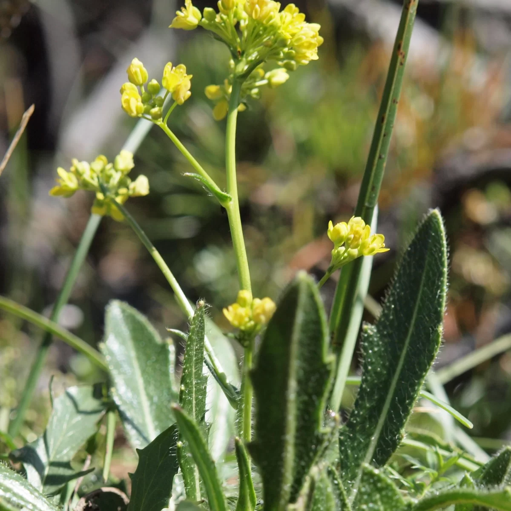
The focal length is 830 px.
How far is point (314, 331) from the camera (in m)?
0.166
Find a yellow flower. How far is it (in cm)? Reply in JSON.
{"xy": [177, 82], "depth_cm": 19.8}
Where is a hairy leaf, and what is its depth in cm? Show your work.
Position in the image: (398, 353)
Opposite edges: (353, 488), (439, 214)
Apparent span = sqrt((439 - 353)^2 + (488 - 214)^2) = 287 px
True span ≈ 7.1 cm
Depth = focal length * true span / apparent span = 830 * 7.1 / 287 = 20.5 cm
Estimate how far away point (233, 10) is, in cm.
19.4
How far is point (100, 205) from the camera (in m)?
0.222
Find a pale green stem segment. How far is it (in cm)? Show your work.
Position in the image: (238, 252)
Opposite edges: (233, 84), (248, 441)
Apparent span = sqrt((248 - 233)^2 + (441 - 84)^2) = 357 px
True span ≈ 8.2 cm
Depth = focal length * true span / apparent span = 830 * 8.2 / 357 = 19.1 cm
